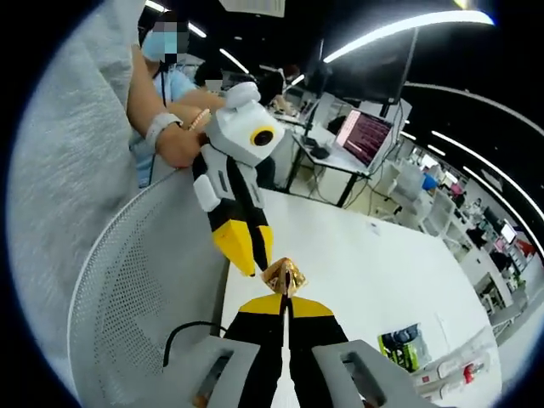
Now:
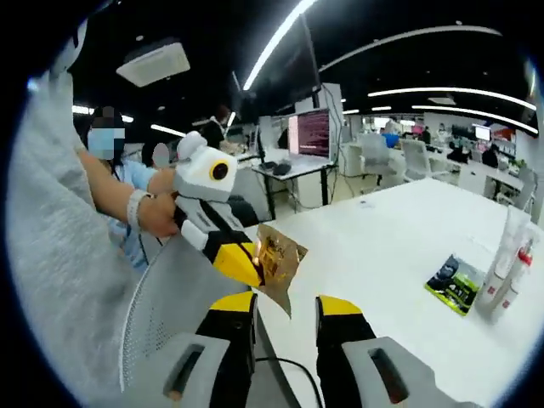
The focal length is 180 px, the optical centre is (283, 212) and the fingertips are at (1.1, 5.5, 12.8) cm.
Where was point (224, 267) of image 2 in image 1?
[223, 242]
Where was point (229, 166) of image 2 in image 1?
[274, 135]
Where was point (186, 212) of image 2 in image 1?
[207, 165]
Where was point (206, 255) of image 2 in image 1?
[209, 218]
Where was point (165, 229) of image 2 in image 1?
[178, 162]
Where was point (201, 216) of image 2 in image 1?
[222, 176]
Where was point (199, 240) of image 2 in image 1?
[208, 201]
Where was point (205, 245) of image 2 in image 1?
[213, 209]
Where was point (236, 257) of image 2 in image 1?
[240, 239]
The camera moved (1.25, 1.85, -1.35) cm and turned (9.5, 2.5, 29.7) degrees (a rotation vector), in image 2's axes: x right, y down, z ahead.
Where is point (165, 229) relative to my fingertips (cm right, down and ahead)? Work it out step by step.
In image 1: (178, 162)
Lens distortion: too large to triangulate
Depth by eye ≈ 21.6 cm
Right of the camera ≈ -16.8 cm
Down from the camera ≈ 2.4 cm
Offset = (right, down, depth) - fingertips = (-16.8, 2.4, 21.6) - (1.1, 5.5, 12.8) = (-17.9, -3.1, 8.8) cm
Would the fingertips close on that exact spot? no
